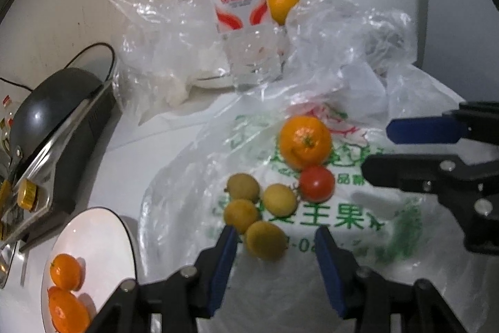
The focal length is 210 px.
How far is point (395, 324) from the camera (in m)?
0.093
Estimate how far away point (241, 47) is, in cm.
19.3
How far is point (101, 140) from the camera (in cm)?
31.3
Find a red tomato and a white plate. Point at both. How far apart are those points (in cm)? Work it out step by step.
Red tomato: pixel (316, 182), depth ≈ 15.0 cm
White plate: pixel (103, 232), depth ≈ 15.0 cm
Offset in the image plane ≈ 20.1 cm
Depth offset = 15.0 − 15.0 = 0.0 cm
Total distance = √(offset in the image plane² + depth offset²) = √(20.1² + 0.0²) = 20.1 cm
